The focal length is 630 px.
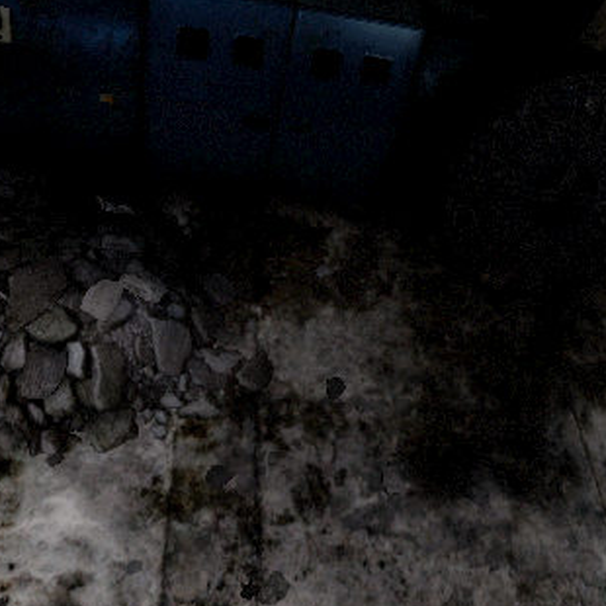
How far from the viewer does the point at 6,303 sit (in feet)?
15.1

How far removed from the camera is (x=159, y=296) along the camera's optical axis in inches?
190

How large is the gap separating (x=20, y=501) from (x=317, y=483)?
1935 mm

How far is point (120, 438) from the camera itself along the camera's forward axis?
459 cm

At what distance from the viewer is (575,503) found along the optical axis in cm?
498

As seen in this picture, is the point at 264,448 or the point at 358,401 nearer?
the point at 264,448

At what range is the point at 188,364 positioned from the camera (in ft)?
16.1

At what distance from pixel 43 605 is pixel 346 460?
2085 millimetres

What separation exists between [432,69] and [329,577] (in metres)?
3.90

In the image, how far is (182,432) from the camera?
15.4 feet

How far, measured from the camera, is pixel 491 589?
4.56 meters

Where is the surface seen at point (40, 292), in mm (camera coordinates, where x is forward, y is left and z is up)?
(4534, 1813, 109)

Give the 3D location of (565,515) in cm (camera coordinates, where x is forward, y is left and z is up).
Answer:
(492, -205, -160)

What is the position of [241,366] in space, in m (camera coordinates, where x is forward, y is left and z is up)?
(5.01, 0.46, -0.46)

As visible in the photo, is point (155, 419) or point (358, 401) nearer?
point (155, 419)

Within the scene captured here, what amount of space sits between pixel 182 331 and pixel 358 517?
187 centimetres

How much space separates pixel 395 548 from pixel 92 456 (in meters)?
2.18

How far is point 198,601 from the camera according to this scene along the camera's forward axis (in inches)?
166

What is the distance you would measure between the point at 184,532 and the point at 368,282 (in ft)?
8.18

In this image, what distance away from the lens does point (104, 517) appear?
14.3 ft

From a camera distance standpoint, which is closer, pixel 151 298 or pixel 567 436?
pixel 151 298
